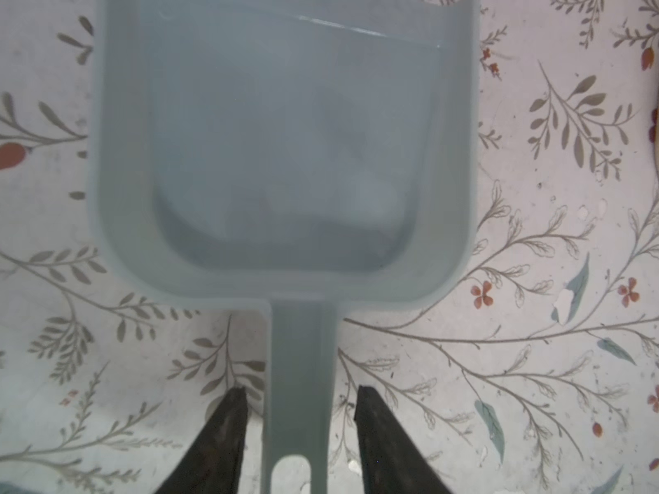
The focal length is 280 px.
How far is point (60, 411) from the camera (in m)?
0.100
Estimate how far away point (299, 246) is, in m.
0.111
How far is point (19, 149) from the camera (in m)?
0.093
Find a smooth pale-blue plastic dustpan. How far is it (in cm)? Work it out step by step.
Pixel: (282, 150)
Opposite edges: (97, 239), (470, 248)
Size in pixels = sqrt((470 - 97)^2 + (248 - 239)^2) = 373 px
Physical size ≈ 15.0 cm
Distance = focal length * physical size / size in pixels = 280 * 15.0 / 373 = 11.3 cm
